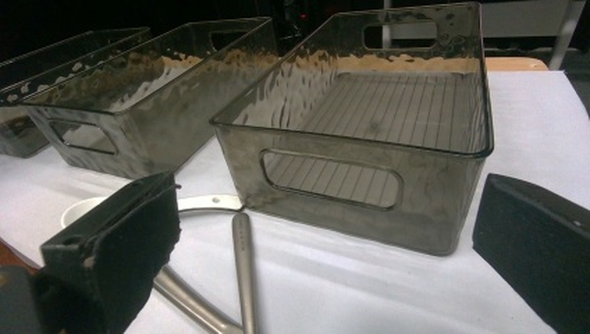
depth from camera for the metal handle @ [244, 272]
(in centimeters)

~19 centimeters.

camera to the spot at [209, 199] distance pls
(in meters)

~0.23 meters.

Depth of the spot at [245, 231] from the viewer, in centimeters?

~21 centimeters.

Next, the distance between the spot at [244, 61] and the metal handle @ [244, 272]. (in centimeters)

~25 centimeters.

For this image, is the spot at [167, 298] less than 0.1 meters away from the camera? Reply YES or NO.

NO.

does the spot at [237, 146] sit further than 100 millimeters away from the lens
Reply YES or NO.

YES.

